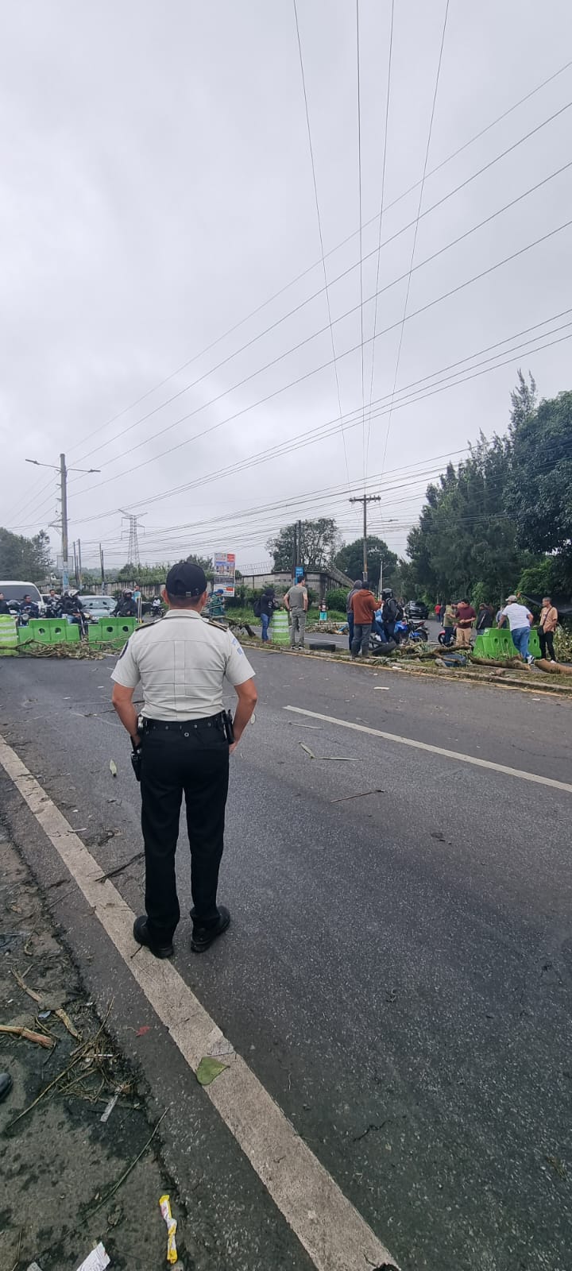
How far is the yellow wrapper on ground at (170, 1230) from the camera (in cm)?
149.0
